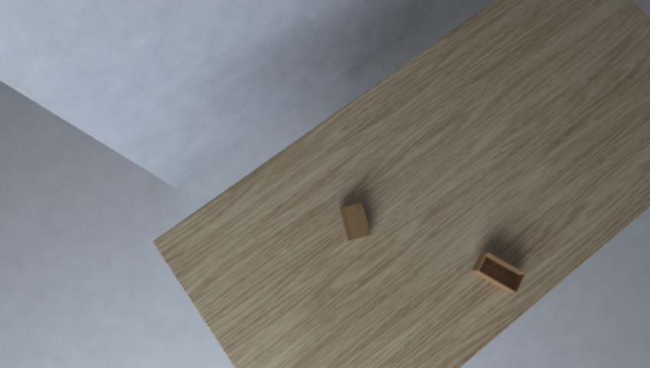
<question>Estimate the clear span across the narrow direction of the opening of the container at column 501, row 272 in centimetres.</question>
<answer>Roughly 3.5 cm.</answer>
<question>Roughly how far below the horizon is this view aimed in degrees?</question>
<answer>Roughly 77°.</answer>
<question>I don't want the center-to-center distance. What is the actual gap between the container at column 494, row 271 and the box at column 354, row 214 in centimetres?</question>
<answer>Roughly 19.9 cm.</answer>
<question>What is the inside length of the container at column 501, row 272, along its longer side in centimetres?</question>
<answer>Roughly 7.3 cm.</answer>
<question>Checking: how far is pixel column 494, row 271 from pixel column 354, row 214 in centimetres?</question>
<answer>Roughly 28.0 cm.</answer>
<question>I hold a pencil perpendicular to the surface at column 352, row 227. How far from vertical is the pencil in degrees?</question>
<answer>Roughly 0°.</answer>
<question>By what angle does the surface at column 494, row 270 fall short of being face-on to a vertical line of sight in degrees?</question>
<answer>Roughly 0°.</answer>
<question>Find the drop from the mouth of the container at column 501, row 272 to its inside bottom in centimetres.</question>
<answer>Roughly 2.8 cm.</answer>
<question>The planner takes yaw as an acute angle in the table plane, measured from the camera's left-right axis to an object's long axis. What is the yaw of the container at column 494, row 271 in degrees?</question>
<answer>Roughly 30°.</answer>
